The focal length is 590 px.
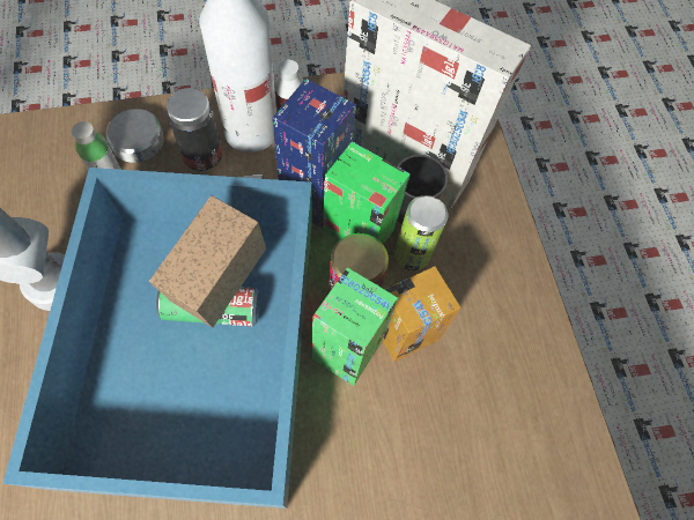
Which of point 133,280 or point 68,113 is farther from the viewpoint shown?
point 68,113

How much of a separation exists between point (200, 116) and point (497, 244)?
47.3 cm

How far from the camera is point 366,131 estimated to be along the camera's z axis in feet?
2.872

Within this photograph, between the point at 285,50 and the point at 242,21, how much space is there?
1414mm

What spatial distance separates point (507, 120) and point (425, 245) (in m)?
1.337

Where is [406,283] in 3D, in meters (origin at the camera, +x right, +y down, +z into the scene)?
(0.072, 0.029, 0.714)

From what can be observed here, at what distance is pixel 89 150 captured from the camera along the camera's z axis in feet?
2.699

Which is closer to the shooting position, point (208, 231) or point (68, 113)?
point (208, 231)

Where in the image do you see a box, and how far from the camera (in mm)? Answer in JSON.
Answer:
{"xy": [362, 194], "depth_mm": 741}

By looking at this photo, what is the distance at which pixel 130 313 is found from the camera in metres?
0.814

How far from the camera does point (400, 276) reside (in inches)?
34.02

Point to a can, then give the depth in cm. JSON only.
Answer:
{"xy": [420, 232], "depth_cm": 75.6}

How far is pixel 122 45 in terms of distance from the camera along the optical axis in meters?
2.027

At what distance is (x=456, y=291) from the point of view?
859 mm

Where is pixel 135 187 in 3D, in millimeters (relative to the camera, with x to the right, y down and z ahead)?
(-289, -99, 791)

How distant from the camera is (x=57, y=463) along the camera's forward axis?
707 mm

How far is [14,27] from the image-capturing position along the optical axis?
6.688ft

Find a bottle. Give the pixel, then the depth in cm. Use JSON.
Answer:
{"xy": [93, 147], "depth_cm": 82.2}

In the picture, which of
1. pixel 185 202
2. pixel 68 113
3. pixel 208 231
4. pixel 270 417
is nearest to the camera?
pixel 208 231

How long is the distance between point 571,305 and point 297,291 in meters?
1.222
